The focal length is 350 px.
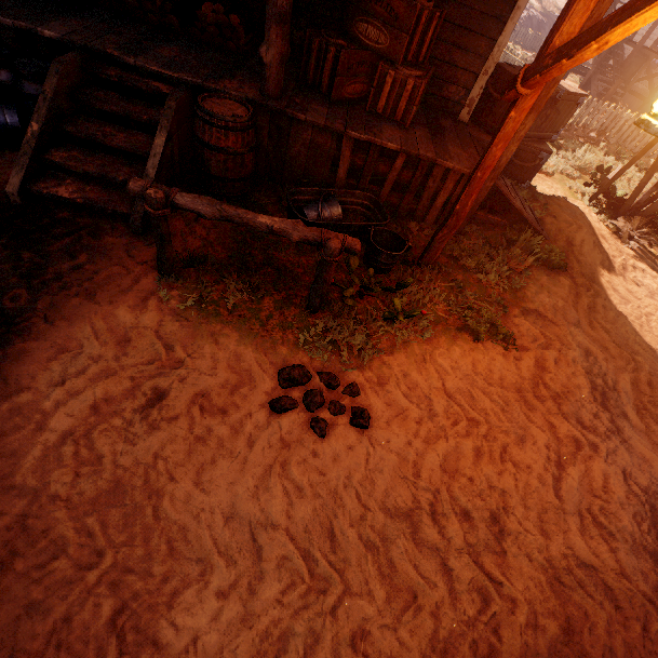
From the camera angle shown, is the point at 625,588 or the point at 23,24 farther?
the point at 23,24

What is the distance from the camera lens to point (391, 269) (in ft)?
14.7

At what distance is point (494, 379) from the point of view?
12.4ft

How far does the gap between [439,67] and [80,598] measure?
7246 millimetres

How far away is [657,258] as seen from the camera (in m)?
7.07

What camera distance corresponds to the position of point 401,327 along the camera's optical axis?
3808 millimetres

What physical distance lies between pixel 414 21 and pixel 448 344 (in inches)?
150

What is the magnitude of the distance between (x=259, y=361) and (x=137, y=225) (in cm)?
198

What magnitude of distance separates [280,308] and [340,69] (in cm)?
333

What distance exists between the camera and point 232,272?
3.72 meters

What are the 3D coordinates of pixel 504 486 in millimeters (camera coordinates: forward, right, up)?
(2983, 1535, -1384)

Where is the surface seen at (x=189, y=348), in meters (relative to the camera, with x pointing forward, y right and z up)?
(3.07, -1.23, -0.18)

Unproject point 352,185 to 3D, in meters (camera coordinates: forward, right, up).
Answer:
(5.01, 0.34, 2.07)

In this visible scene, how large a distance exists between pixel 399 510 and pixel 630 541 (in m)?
2.19

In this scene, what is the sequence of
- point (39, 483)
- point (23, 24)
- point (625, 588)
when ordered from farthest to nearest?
1. point (23, 24)
2. point (625, 588)
3. point (39, 483)

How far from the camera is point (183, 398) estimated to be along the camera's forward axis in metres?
2.76

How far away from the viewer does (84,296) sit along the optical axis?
3137 millimetres

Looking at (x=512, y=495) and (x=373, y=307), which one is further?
(x=373, y=307)

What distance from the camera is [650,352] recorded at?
4.86 m

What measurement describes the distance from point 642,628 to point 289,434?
3.06 metres

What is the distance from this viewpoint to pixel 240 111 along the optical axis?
3.99 metres

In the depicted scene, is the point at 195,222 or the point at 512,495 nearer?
the point at 512,495

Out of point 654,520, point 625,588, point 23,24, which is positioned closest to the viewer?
point 625,588
